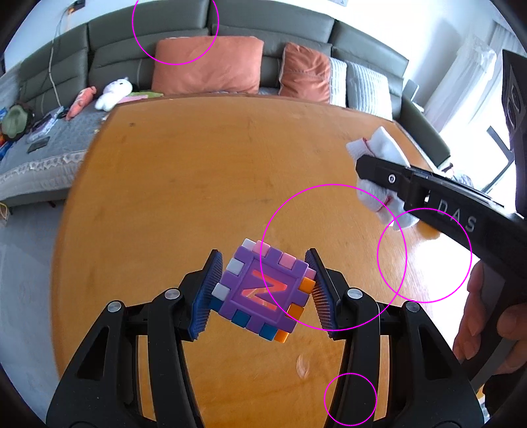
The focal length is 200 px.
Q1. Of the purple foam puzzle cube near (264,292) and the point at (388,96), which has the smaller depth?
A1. the purple foam puzzle cube near (264,292)

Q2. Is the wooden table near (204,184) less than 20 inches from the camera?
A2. yes

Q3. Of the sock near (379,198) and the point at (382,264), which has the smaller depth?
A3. the sock near (379,198)

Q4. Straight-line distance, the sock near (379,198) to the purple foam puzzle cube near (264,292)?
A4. 4 inches

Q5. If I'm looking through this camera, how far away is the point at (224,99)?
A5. 14 inches

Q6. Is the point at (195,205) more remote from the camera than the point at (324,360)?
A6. yes

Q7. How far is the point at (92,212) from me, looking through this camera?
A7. 7 inches

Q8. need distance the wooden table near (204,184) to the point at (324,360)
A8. 9 inches

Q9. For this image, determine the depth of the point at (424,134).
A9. 42 inches

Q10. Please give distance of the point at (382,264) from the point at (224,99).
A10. 15 inches

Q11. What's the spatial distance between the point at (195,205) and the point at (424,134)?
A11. 63 inches

